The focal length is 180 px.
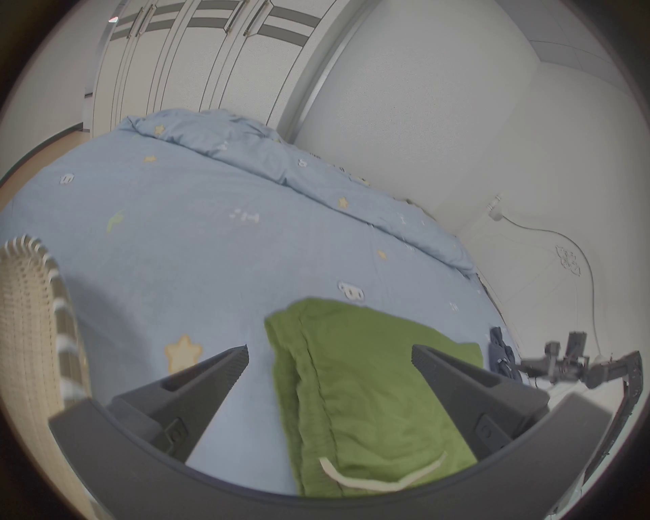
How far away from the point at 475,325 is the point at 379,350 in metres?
0.527

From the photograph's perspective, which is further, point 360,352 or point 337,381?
point 360,352

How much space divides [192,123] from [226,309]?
578mm

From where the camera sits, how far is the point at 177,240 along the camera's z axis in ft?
0.615

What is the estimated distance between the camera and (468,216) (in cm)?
123.7

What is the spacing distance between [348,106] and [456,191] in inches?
50.47

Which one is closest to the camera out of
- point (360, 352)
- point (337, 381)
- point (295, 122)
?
point (337, 381)

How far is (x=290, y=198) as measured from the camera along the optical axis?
16.09 inches

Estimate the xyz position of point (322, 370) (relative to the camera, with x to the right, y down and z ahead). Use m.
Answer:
(-0.002, 0.107, 0.154)

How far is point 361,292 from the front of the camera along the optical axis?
0.976ft

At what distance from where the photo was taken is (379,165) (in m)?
1.345

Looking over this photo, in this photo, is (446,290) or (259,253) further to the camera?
(446,290)

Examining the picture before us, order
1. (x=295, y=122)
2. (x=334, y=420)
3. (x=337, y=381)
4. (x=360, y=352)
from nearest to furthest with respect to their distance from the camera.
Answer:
1. (x=334, y=420)
2. (x=337, y=381)
3. (x=360, y=352)
4. (x=295, y=122)

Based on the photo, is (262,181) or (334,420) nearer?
(334,420)

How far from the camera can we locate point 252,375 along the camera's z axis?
5.45 inches

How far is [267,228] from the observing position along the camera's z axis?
0.292 m

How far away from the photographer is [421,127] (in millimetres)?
1114

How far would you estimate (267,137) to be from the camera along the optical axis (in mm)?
556

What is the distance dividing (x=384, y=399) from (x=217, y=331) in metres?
0.188

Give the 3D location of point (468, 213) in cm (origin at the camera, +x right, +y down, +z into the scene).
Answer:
(125.0, -40.7, 123.7)

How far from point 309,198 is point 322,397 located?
1.448ft

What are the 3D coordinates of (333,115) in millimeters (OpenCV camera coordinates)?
(63, -1084, 1085)

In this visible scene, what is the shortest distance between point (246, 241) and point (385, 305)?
0.852 ft
